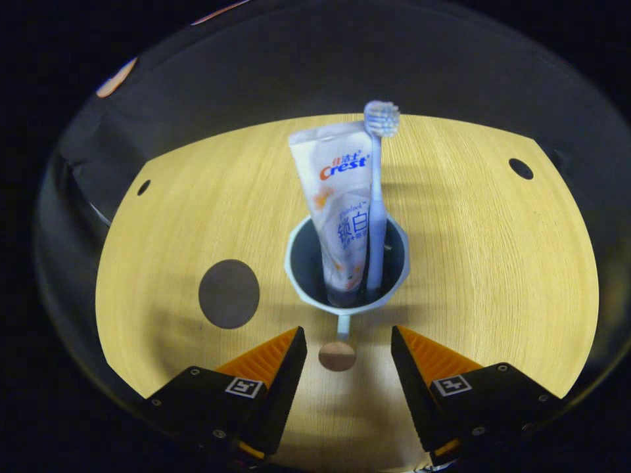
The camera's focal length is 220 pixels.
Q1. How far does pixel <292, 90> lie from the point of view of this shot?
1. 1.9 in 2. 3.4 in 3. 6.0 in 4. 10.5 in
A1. 4

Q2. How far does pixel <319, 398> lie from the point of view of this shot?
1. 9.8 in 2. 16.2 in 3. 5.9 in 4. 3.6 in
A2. 3

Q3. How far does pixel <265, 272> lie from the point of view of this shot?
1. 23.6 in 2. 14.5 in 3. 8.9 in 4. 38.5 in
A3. 3

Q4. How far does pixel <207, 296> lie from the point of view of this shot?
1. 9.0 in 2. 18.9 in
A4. 1

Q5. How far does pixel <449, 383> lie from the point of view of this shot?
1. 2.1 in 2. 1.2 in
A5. 1

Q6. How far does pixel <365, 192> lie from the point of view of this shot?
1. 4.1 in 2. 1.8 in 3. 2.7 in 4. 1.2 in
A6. 1

